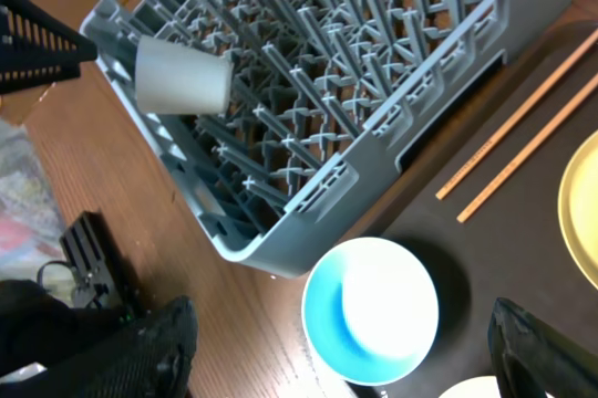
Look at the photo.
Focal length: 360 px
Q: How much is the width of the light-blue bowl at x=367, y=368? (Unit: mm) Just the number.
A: 119
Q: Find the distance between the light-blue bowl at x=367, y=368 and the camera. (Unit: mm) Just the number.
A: 307
